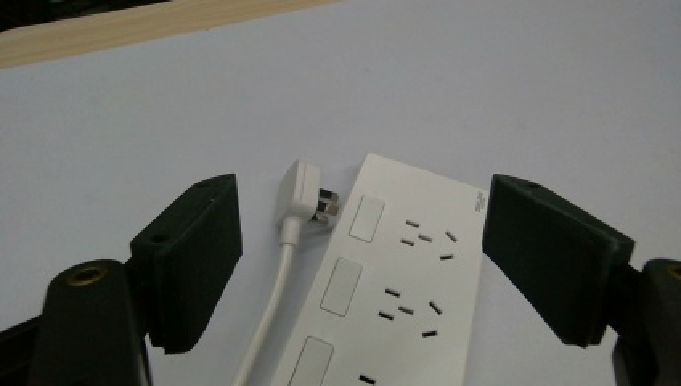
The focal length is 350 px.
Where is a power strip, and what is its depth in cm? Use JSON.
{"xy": [381, 332], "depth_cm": 17.5}
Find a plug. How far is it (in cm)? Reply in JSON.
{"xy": [305, 203], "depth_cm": 20.4}
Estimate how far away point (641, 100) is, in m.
0.31
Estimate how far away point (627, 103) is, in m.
0.31
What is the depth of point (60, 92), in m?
0.28
